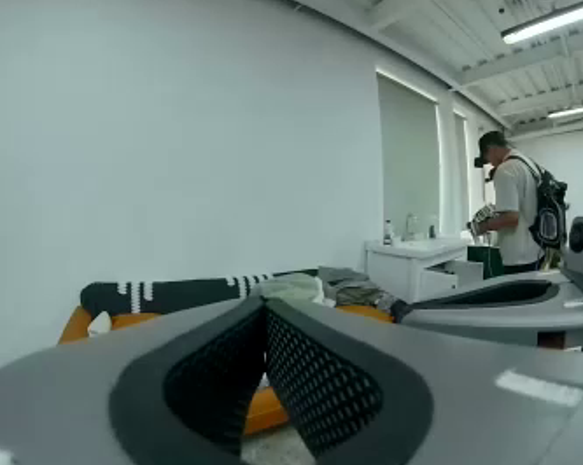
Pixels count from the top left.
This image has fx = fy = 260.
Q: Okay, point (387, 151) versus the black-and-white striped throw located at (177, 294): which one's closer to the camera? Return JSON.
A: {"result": "black-and-white striped throw located at (177, 294)"}
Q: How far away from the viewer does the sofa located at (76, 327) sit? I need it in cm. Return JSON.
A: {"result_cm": 94.7}
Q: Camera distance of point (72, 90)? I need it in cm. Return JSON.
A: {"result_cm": 91.6}
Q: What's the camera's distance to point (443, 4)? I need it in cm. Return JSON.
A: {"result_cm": 158.9}
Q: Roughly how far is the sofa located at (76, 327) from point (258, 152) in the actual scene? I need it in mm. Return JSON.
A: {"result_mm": 1320}
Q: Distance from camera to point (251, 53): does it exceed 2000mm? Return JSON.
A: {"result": false}
